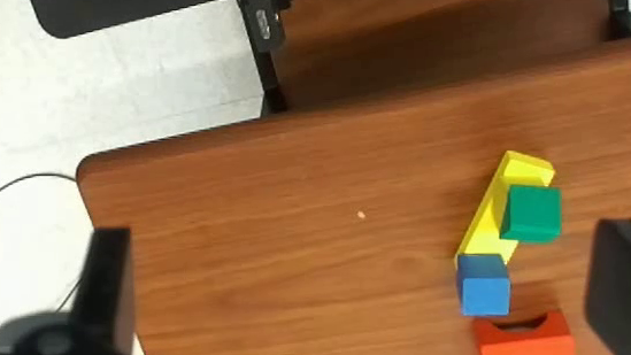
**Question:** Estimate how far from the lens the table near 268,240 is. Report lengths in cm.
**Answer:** 62.1 cm

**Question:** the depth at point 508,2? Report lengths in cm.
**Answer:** 125.1 cm

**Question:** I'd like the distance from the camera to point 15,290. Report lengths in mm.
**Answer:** 1678 mm

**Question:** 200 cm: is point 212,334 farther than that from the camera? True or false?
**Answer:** False

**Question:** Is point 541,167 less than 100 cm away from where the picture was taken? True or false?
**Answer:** True

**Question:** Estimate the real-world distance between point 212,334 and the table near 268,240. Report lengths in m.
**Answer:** 0.103 m

